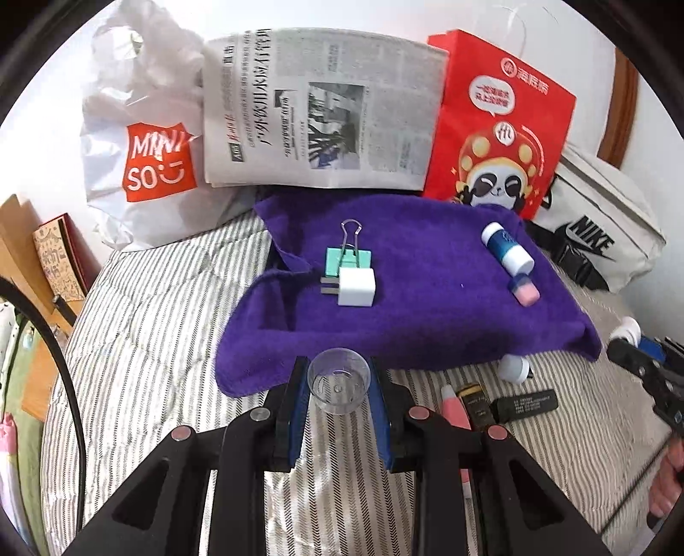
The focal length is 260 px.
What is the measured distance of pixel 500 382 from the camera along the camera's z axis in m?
0.185

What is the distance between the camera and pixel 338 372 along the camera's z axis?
12.9 centimetres

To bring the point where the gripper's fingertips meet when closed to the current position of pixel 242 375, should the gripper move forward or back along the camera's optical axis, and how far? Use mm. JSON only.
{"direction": "forward", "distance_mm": 36}

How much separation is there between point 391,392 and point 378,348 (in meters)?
0.081

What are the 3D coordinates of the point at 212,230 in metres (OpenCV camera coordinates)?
(-0.159, -0.085, 0.301)

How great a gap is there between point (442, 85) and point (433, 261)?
218 millimetres

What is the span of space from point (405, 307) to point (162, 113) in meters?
0.282

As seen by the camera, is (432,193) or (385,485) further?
(432,193)

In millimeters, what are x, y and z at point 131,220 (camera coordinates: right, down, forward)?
(-236, -88, 224)

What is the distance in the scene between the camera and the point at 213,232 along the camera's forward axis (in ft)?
0.976

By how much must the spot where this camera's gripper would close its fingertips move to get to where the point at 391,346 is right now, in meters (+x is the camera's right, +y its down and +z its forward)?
(0.037, -0.002, 0.041)

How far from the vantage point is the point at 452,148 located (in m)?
0.270

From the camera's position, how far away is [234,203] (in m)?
0.298

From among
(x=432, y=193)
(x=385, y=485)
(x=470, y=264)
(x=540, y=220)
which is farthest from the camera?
(x=540, y=220)

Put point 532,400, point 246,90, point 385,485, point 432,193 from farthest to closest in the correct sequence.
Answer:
point 432,193, point 246,90, point 532,400, point 385,485

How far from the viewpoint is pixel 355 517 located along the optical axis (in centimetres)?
11.9

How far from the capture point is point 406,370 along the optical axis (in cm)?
19.3

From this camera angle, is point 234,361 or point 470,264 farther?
point 470,264

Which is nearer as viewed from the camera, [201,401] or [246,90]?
[201,401]

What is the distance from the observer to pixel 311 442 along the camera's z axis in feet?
0.502

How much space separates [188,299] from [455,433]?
24.3cm

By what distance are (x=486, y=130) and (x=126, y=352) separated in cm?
47.2

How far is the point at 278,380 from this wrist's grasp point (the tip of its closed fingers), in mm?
66

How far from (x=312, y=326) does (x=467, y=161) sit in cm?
28.6

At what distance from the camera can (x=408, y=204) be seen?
0.308 metres

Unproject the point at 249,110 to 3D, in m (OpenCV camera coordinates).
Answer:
(-0.086, -0.183, 0.199)

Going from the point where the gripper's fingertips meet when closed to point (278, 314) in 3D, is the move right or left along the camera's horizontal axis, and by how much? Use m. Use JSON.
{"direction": "left", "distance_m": 0.044}
